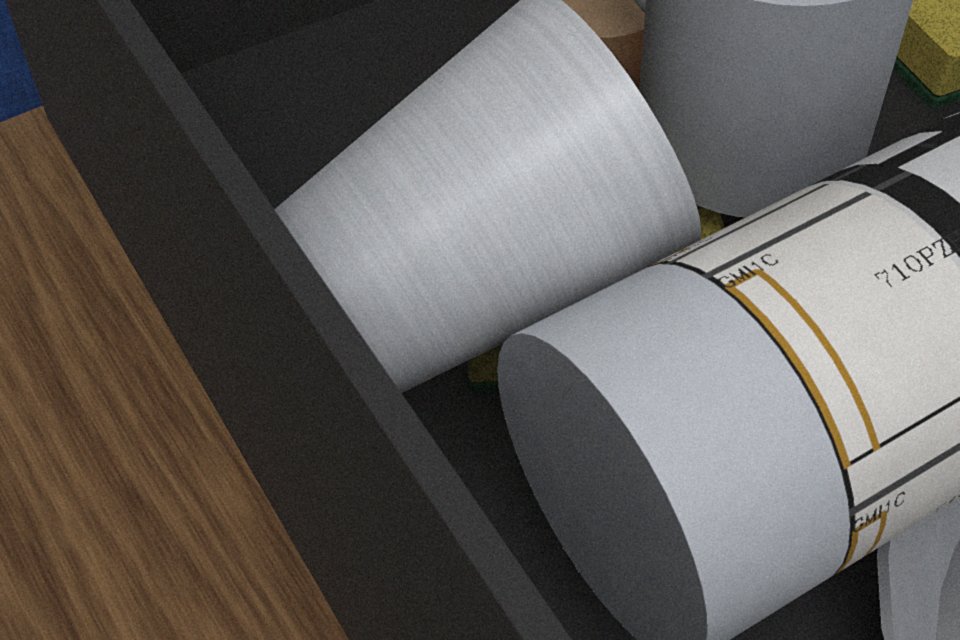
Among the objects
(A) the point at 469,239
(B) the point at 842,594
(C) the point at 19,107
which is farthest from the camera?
(C) the point at 19,107

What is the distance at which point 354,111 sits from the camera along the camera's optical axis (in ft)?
1.677

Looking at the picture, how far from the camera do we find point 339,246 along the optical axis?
0.304m

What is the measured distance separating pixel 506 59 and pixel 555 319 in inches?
2.56

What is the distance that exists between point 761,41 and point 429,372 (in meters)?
0.126

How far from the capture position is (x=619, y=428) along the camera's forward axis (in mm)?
270

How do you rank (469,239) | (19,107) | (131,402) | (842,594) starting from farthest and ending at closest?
1. (19,107)
2. (131,402)
3. (842,594)
4. (469,239)

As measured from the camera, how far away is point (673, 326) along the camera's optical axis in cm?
28.2

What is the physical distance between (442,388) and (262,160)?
0.425 ft

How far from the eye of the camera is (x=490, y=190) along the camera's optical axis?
30.0 centimetres

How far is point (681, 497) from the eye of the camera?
0.264 metres

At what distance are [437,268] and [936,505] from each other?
13.2 centimetres

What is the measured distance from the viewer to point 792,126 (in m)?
0.365

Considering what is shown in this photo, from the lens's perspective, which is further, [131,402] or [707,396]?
[131,402]

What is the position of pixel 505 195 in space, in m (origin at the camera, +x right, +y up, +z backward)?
(0.006, 0.029, -0.300)

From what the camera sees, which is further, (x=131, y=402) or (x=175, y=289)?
(x=131, y=402)

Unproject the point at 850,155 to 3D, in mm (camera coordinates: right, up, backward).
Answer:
(114, 50, -388)

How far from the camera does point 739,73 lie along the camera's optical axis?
352mm

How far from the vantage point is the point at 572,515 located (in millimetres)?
325

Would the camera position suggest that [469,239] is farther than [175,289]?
No

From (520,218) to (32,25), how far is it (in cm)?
21.4

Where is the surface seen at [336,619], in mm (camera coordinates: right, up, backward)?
(-43, -90, -381)

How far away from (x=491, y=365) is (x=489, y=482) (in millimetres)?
38
